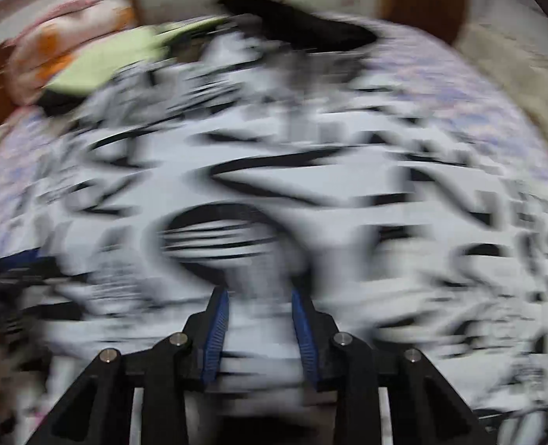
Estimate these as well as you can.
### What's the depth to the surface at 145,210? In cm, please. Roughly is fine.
16

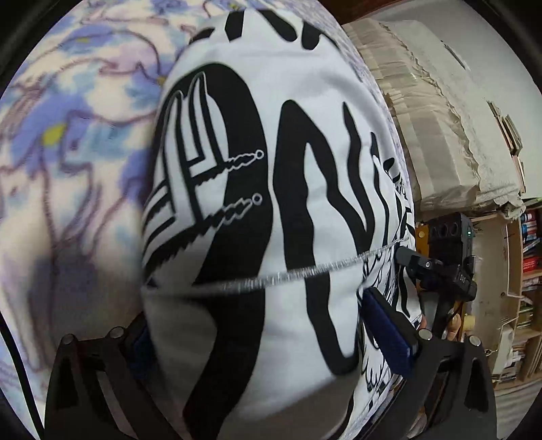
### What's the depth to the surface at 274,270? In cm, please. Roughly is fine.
6

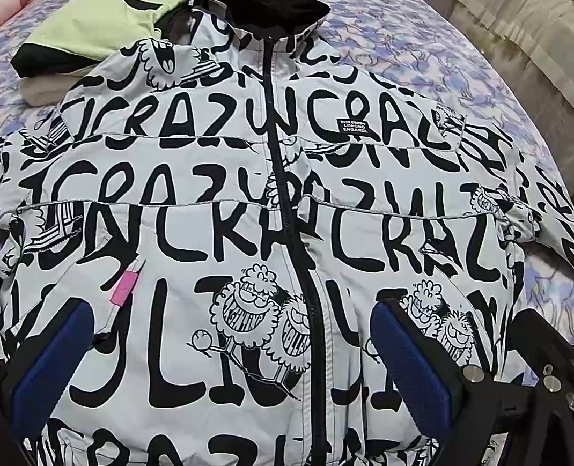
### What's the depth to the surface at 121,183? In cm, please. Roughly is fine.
33

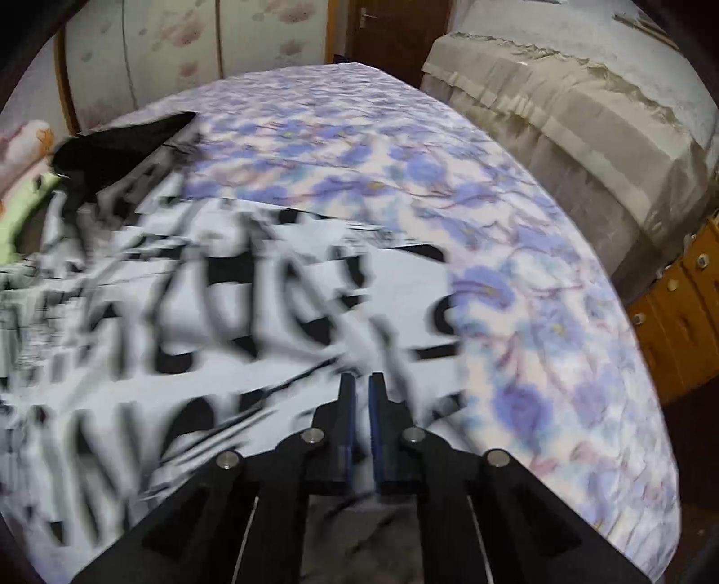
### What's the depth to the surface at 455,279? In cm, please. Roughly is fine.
19

